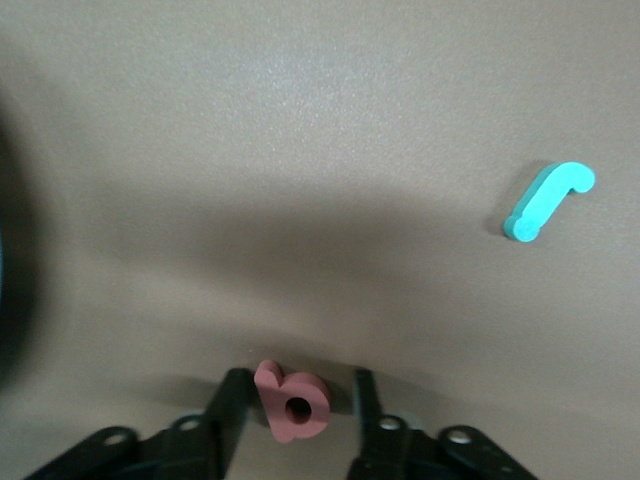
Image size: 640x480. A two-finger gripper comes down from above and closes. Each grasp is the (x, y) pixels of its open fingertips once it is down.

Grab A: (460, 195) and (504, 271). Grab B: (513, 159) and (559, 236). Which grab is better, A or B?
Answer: B

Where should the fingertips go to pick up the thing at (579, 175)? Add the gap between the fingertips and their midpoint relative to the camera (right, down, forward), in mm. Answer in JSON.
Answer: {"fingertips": [[507, 159], [566, 233]], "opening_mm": 36, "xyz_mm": [78, -17, 140]}

